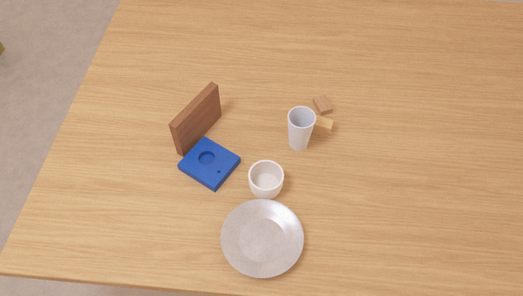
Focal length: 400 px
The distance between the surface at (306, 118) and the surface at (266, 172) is 16.9 cm.
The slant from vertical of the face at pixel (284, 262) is 61°.
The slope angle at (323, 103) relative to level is 0°.
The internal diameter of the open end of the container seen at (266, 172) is 7.5 cm.
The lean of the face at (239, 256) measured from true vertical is 64°.
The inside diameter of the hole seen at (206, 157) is 4.2 cm.
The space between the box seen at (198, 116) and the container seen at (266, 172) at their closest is 17.9 cm.
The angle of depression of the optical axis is 55°.
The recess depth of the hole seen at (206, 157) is 1.5 cm.
